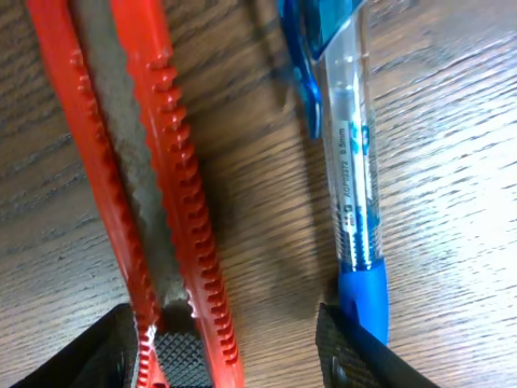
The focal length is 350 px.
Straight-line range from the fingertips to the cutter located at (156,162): 5 centimetres.
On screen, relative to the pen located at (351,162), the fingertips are lower.
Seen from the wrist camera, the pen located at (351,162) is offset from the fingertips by 3 centimetres to the right.
